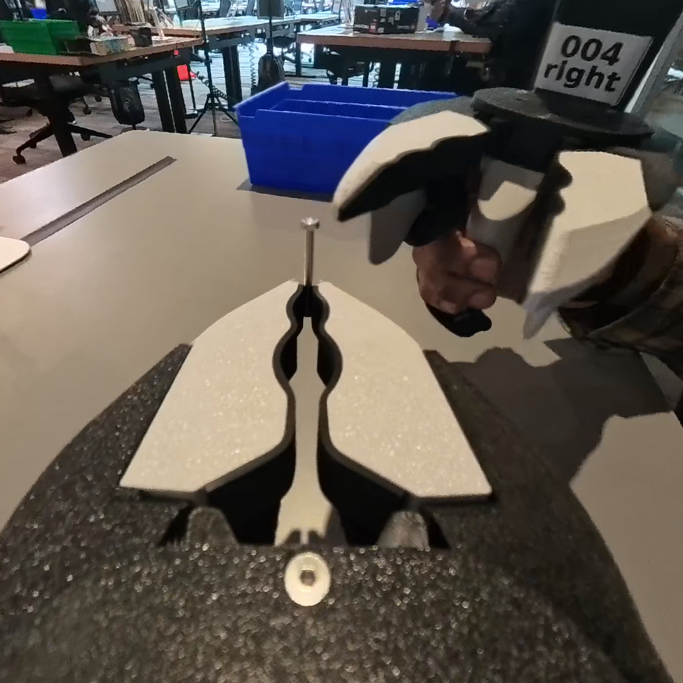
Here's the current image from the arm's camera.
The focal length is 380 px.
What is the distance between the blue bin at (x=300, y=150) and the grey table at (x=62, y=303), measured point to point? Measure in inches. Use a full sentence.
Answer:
From the blue bin at (x=300, y=150) to the grey table at (x=62, y=303) it is 13.0 in.
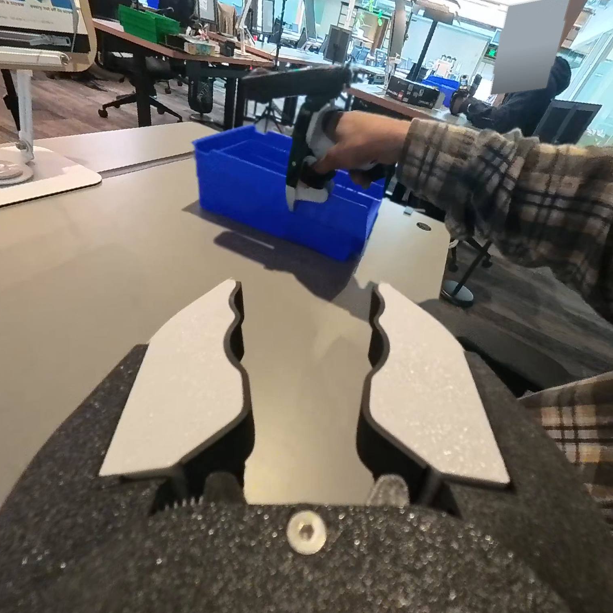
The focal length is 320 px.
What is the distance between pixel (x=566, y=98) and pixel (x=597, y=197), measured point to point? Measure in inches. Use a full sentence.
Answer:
From pixel (x=566, y=98) to pixel (x=597, y=197) it is 232.3 in.
